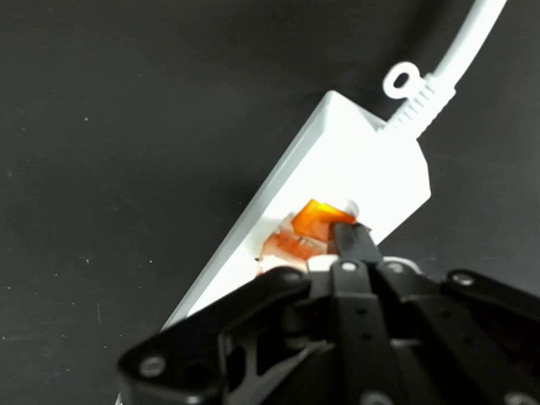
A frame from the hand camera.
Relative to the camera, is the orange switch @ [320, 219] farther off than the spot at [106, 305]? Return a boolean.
False

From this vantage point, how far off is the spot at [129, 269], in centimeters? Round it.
Approximately 28 cm

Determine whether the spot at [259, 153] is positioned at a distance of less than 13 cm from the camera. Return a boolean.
False

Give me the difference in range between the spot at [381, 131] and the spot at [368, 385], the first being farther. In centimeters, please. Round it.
Approximately 9 cm

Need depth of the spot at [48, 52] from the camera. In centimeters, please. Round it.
Approximately 19 cm

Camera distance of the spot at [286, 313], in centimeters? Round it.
Approximately 12 cm

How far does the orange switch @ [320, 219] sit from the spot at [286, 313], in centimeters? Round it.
Approximately 6 cm

